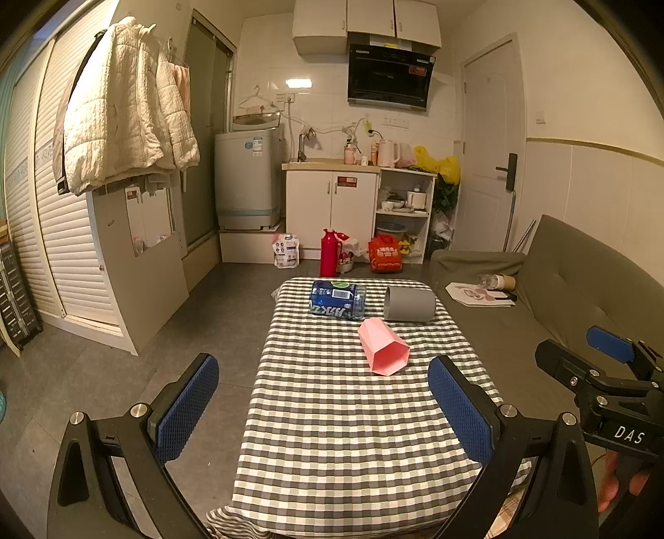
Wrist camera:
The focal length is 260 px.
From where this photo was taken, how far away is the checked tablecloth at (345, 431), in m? 0.30 m
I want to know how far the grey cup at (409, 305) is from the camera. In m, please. 0.49 m
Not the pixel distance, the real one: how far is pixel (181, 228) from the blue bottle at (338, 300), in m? 1.40 m
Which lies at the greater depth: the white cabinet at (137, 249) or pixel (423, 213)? pixel (423, 213)
